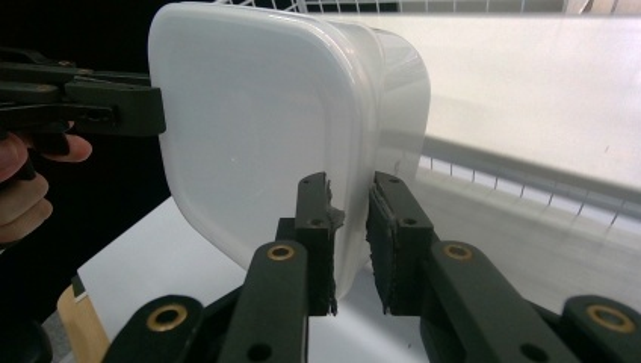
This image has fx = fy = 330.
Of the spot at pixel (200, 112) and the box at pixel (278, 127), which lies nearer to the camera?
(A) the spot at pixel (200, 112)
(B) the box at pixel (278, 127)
B
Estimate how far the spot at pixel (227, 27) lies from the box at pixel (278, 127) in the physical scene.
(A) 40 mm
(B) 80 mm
A
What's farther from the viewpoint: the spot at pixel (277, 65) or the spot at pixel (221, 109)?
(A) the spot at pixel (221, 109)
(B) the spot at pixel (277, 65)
A
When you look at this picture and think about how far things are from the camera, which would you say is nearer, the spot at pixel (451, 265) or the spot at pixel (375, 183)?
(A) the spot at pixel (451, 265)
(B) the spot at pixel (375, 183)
A
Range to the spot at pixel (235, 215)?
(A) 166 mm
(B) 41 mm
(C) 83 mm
A
